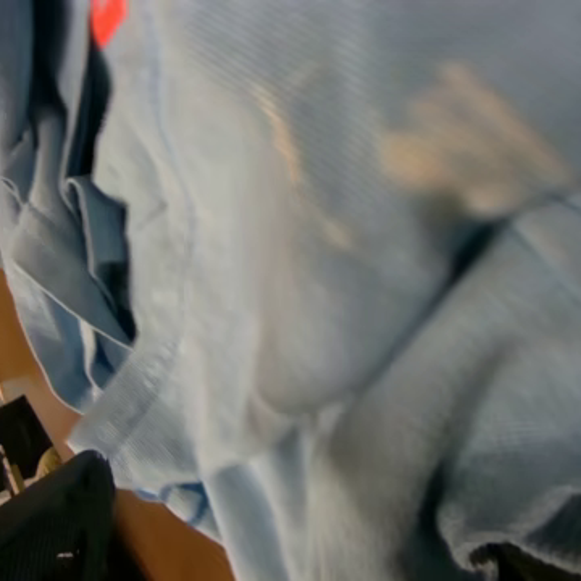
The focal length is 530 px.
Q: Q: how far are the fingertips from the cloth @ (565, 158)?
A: Approx. 6.9 centimetres
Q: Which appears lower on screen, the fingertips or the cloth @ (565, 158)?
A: The fingertips
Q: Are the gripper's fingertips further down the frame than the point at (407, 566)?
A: No
